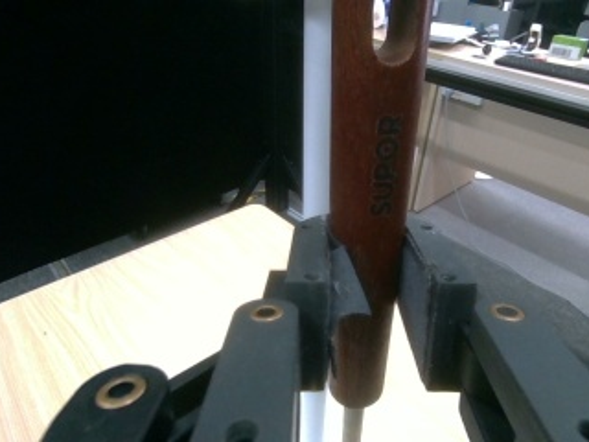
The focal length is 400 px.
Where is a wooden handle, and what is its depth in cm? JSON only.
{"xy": [376, 78], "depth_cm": 7.5}
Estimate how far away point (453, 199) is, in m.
2.20
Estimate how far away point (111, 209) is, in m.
1.35
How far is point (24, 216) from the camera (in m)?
1.17
